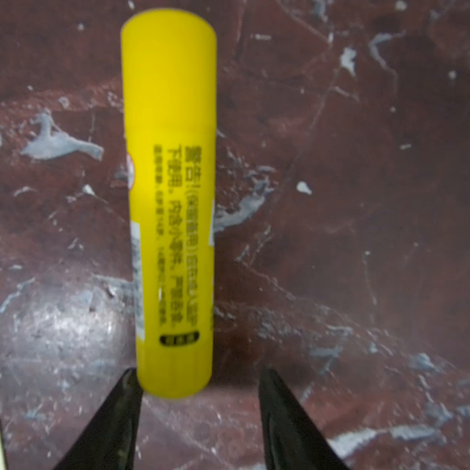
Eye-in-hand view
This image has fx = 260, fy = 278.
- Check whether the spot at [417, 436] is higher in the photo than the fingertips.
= no
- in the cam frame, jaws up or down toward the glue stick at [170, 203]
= up
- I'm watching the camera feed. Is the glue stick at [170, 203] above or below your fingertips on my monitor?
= above
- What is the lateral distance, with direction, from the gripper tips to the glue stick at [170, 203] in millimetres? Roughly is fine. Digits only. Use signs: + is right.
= -8
